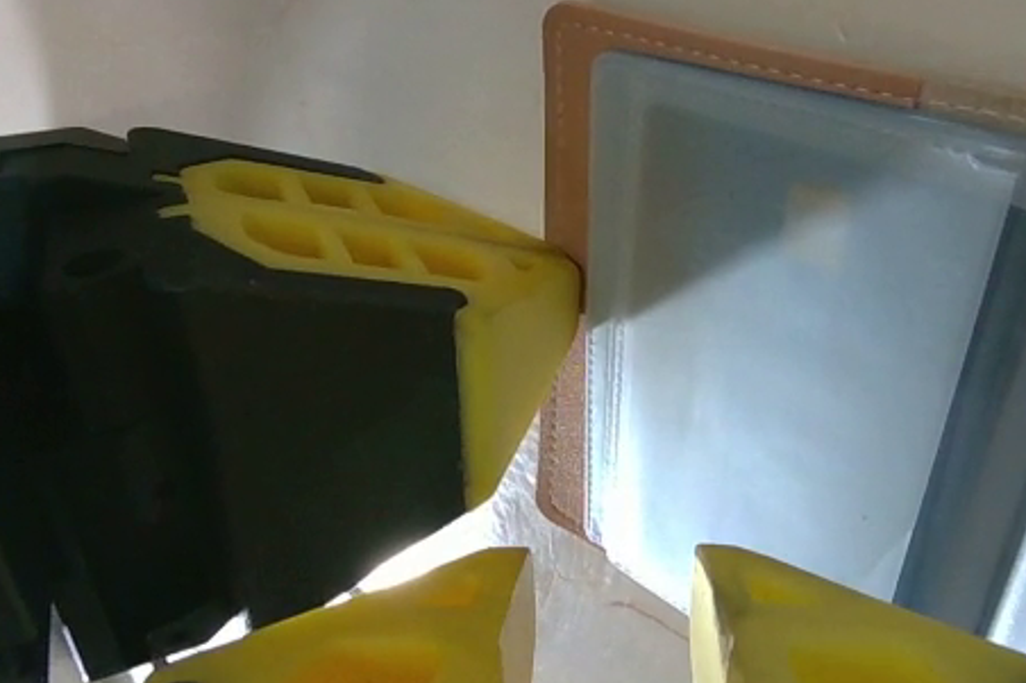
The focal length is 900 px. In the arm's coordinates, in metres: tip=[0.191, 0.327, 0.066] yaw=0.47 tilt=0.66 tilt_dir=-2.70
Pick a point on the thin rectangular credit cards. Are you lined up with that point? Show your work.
Thin rectangular credit cards: at (811, 341)
Spot straight below the gripper: (805, 405)
Error right in the image ≈ 0.000 m
Error up in the image ≈ 0.010 m
Image right, in the arm's axes = (cos(yaw), sin(yaw)) = (cos(0.47), sin(0.47)) = (0.892, 0.453)
Image up, in the arm's axes = (-sin(yaw), cos(yaw)) = (-0.453, 0.892)
Move = error right · image right + error up · image up = 0.000 · (0.892, 0.453) + 0.010 · (-0.453, 0.892) = (-0.005, 0.009) m
Goal = tip + move = (0.191, 0.327) + (-0.005, 0.009) = (0.186, 0.336) m
Length of the move = √((-0.005)² + 0.009²) = 0.010 m
Lined up (within 0.02 m)? 0.010 < 0.02, so yes
